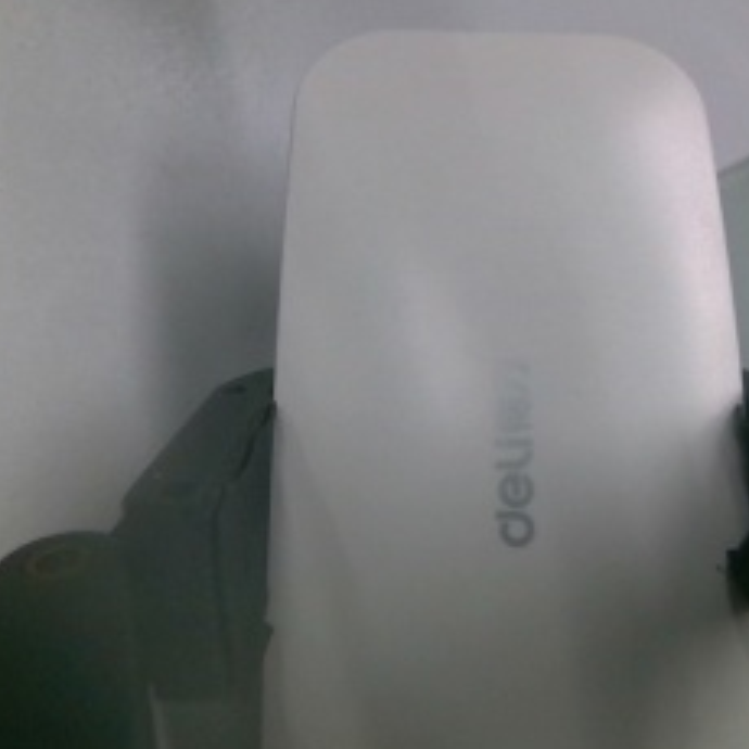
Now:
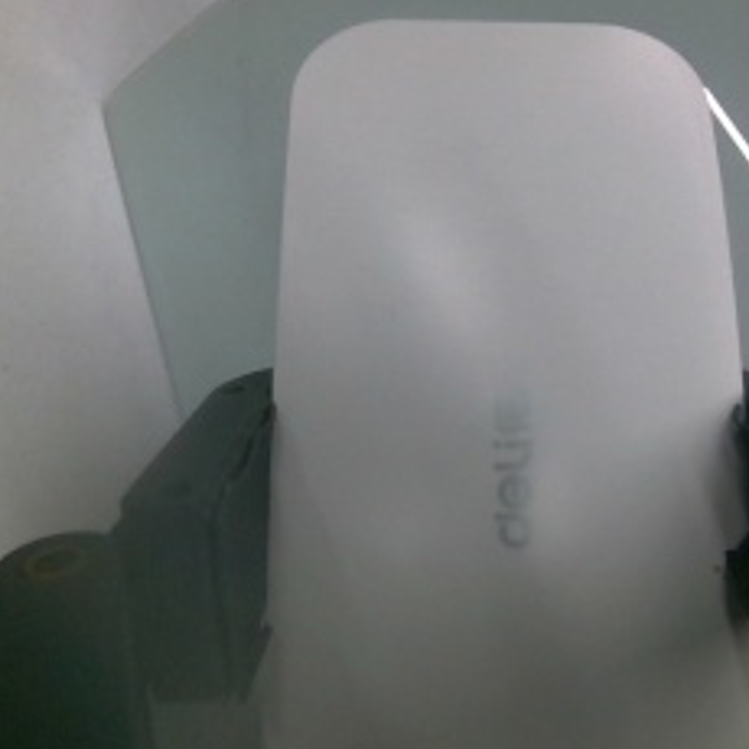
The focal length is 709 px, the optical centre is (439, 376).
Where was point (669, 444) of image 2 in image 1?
moved
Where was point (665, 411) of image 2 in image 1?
moved
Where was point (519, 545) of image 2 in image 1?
moved
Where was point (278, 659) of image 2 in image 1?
moved
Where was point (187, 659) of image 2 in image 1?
on the gripper
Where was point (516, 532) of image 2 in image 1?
moved
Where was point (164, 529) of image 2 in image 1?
on the gripper
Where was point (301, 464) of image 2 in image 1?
moved
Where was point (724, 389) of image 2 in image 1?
moved
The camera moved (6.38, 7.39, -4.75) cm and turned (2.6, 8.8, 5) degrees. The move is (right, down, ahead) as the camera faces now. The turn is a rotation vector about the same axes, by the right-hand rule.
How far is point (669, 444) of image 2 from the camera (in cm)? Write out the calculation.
Match in image 1: it moved, so can't triangulate
Depth by eye ≈ 7.7 cm
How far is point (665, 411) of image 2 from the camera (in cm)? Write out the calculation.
Match in image 1: it moved, so can't triangulate
Depth by eye ≈ 7.8 cm
